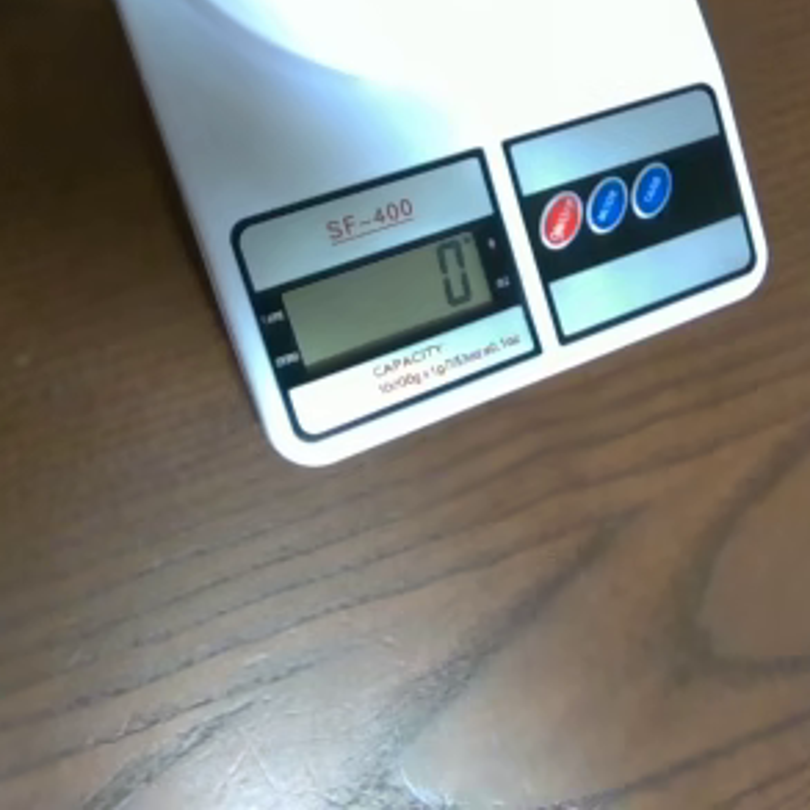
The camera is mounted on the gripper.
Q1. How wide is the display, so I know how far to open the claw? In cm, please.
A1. 1.8 cm

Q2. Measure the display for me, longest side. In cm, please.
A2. 5.1 cm

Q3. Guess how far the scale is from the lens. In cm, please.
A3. 22.5 cm

